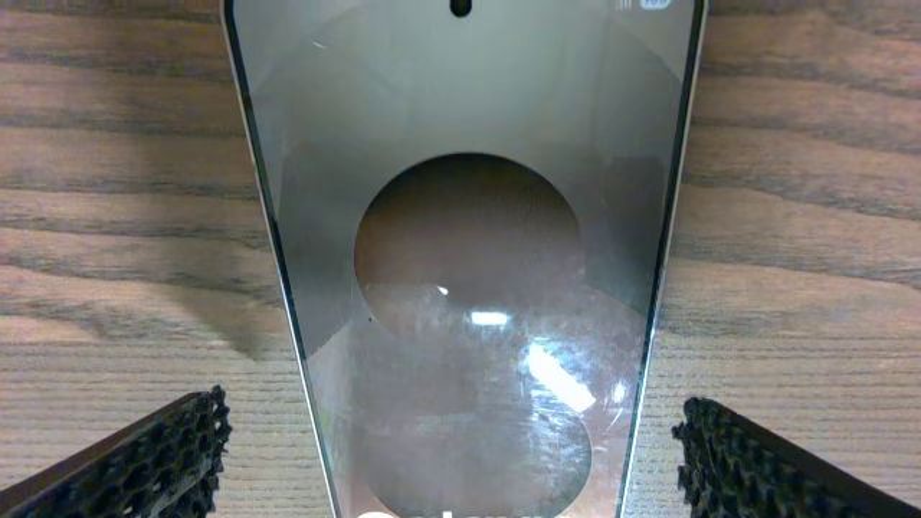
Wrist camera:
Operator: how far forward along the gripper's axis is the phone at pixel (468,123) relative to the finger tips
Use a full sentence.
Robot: Projected onto the approach axis, the distance from the fingertips to the phone at pixel (468,123) comes to 21 mm.
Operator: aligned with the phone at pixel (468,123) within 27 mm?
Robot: No.
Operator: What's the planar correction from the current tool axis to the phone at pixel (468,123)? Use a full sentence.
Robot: The in-plane displacement from the gripper axis to the phone at pixel (468,123) amounts to 2 mm to the right and 56 mm up.
